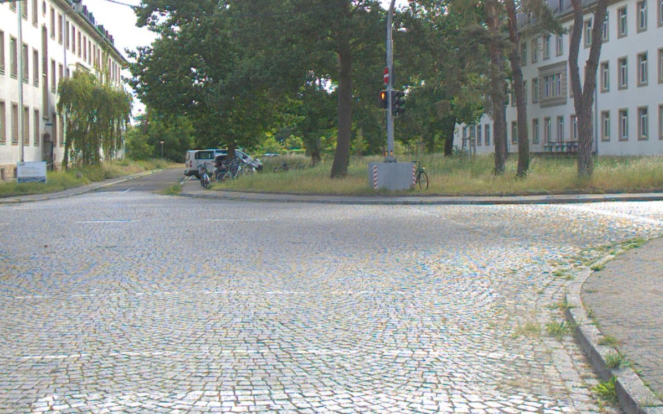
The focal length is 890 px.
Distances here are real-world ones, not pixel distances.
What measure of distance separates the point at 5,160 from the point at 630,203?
3279 cm

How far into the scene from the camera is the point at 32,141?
52421mm

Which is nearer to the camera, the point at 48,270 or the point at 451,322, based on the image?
the point at 451,322

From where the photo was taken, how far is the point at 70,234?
1716 cm

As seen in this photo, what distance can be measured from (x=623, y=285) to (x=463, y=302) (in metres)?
2.00

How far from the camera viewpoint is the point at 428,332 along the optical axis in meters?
7.79

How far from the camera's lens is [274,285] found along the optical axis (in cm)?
1033

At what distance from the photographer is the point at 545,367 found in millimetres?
6736

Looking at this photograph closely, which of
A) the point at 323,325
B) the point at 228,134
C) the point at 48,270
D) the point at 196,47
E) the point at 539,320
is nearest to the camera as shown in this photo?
the point at 323,325

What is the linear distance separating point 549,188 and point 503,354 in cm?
2373

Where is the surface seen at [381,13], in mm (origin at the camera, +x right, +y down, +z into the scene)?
(1904, -6974, 33510)

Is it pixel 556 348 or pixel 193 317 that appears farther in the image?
pixel 193 317

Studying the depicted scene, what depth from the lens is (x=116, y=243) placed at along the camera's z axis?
50.3 feet

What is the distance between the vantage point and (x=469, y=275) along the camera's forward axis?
11.3 metres

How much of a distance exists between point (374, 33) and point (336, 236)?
18.6m

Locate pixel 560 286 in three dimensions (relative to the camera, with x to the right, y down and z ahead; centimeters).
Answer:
(270, 89, 1075)

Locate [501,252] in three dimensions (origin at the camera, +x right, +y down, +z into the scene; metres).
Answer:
(2.57, 0.66, 13.77)

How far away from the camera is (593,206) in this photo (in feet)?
79.2

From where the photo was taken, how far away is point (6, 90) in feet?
152

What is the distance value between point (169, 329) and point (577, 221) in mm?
13926

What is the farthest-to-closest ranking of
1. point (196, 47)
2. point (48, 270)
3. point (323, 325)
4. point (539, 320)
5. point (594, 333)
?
point (196, 47)
point (48, 270)
point (539, 320)
point (323, 325)
point (594, 333)

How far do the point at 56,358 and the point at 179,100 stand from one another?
43.4 metres

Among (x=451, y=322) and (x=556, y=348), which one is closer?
(x=556, y=348)
